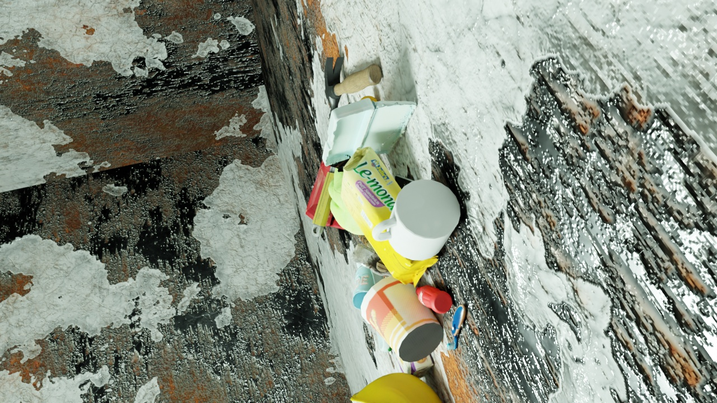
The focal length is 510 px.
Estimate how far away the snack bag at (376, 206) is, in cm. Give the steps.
Edges: (347, 160), (422, 275)
Real size parallel to the image plane ≈ 24.2 cm
Apparent size = √((422 − 347)² + (275 − 160)²) = 137 px
Distance from the camera = focal length × real size ÷ apparent size = 510 × 24.2 ÷ 137 = 90.1 cm
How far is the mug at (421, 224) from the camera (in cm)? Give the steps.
Edges: (444, 185), (397, 253)
Real size parallel to the image plane ≈ 12.0 cm
Apparent size = √((444 − 397)² + (253 − 185)²) = 83 px
Distance from the camera = focal length × real size ÷ apparent size = 510 × 12.0 ÷ 83 = 73.7 cm
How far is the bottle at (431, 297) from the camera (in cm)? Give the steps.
Edges: (416, 289), (451, 307)
Real size parallel to the image plane ≈ 6.8 cm
Apparent size = √((451 − 416)² + (307 − 289)²) = 39 px
Distance from the camera = focal length × real size ÷ apparent size = 510 × 6.8 ÷ 39 = 88.9 cm
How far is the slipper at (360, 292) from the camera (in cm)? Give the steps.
Edges: (382, 274), (382, 350)
Real size parallel to the image plane ≈ 17.2 cm
Apparent size = 350 − 274 = 76 px
Distance from the camera = focal length × real size ÷ apparent size = 510 × 17.2 ÷ 76 = 115.4 cm
